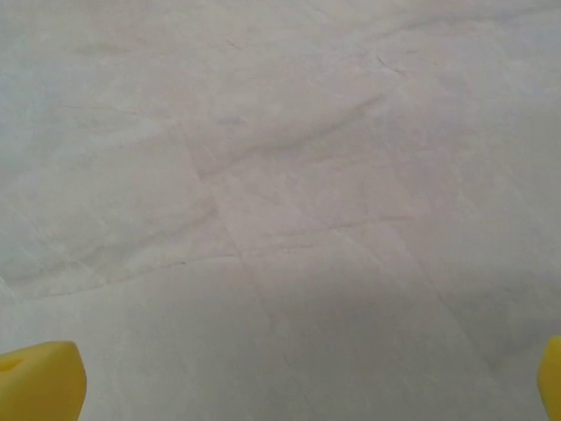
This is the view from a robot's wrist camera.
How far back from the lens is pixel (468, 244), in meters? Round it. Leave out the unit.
0.17

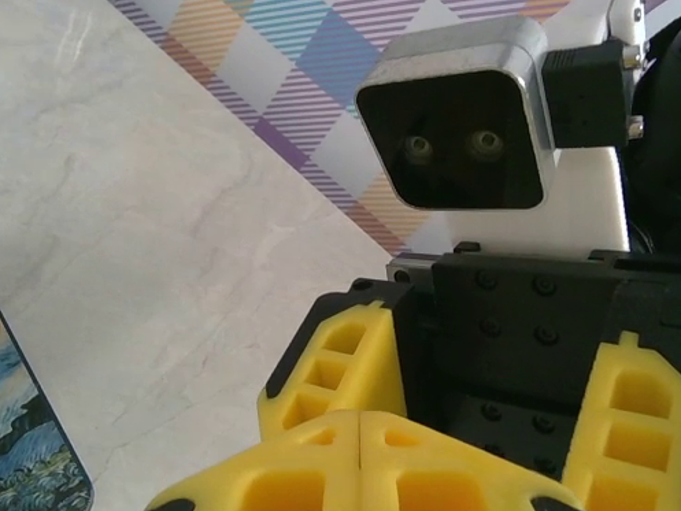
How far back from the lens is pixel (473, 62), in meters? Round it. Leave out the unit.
0.11

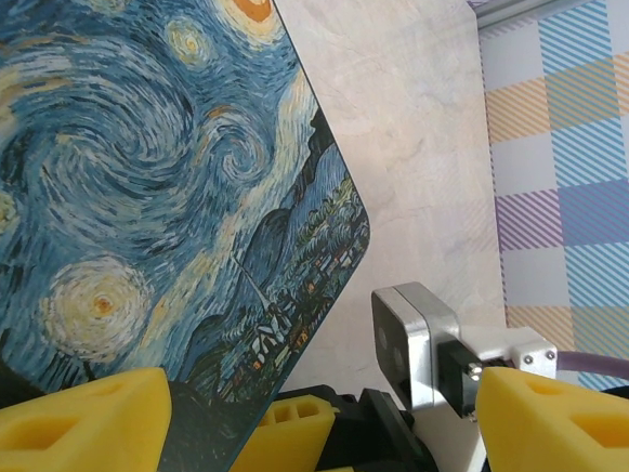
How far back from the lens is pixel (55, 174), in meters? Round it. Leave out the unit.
0.09

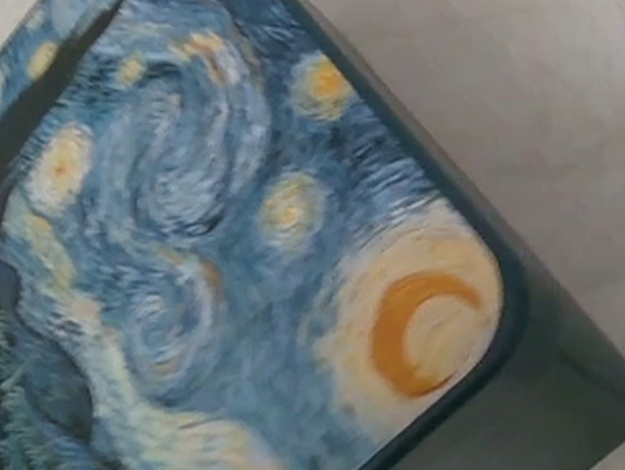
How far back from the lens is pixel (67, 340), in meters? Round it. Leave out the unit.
0.17

